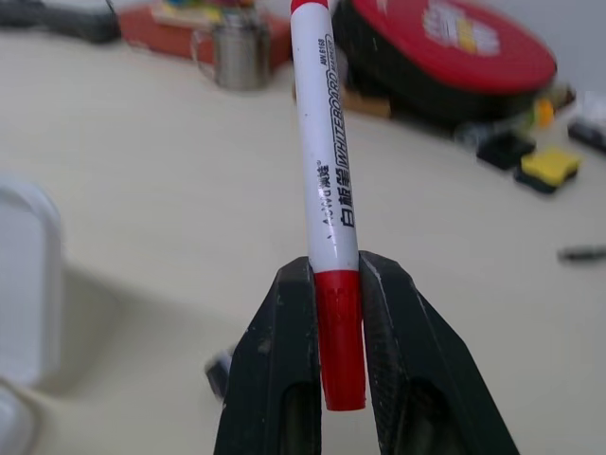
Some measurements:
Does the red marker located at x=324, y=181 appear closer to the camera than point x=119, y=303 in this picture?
Yes
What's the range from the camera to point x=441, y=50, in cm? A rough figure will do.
38 cm
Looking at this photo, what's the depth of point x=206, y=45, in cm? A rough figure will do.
50 cm
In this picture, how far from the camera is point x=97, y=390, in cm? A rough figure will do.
18 cm
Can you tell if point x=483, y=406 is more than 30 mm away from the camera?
Yes
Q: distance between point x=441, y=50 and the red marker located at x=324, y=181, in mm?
357 mm
